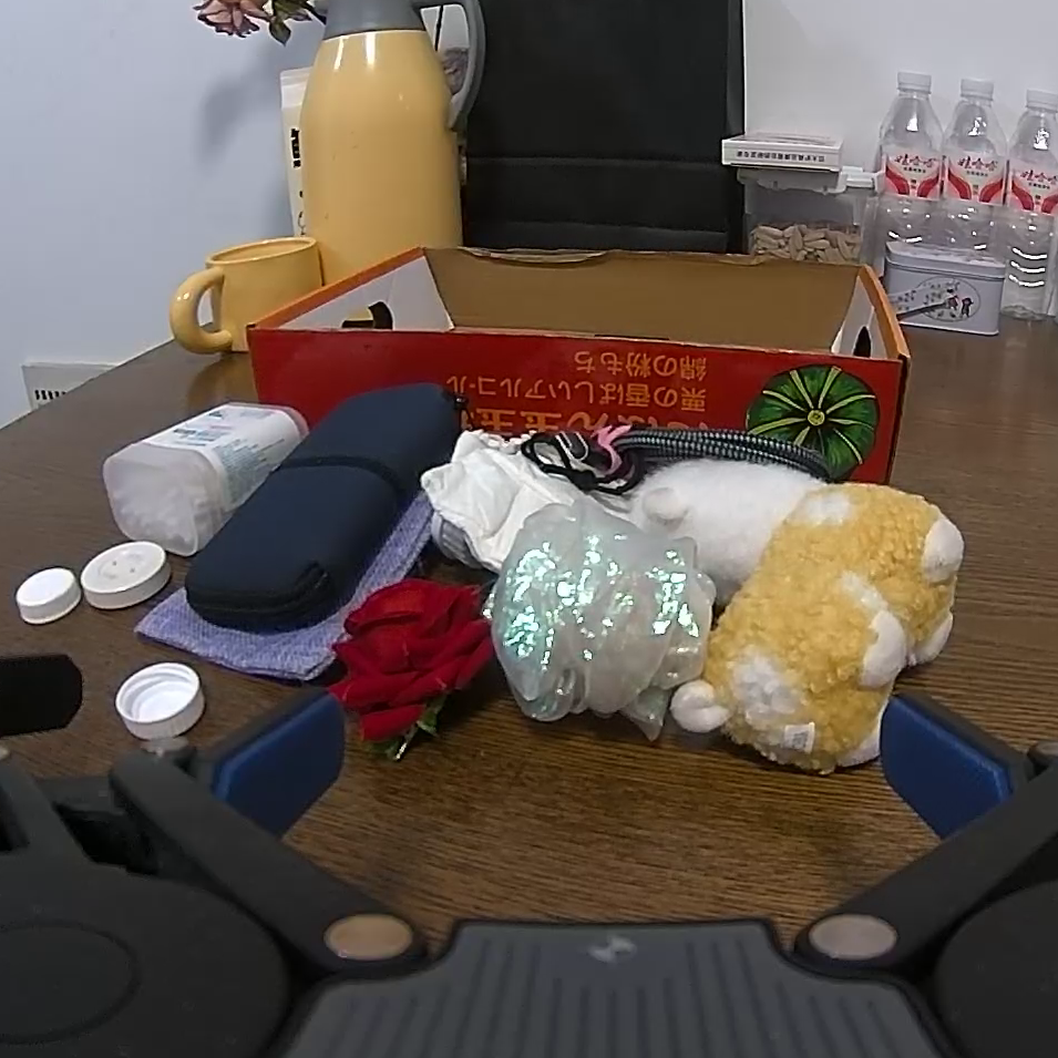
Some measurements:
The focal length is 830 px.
If you flipped this picture across its horizontal axis, on which side of the yellow plush toy would the yellow mug be: left or right?
a) left
b) right
-> a)
Would the left-right distance between the iridescent pouch and the yellow mug start shrinking if the iridescent pouch rolled toward the left of the picture?
a) yes
b) no
-> a)
Looking from the camera, where would a wedge on the yellow plush toy stop it from drifting sideways into the iridescent pouch, left or right?
a) left
b) right
-> a)
Under the rule 'ignore the yellow jug unless it is the nearer of it and the yellow plush toy to the lens', is the yellow jug ignored?
a) yes
b) no
-> a)
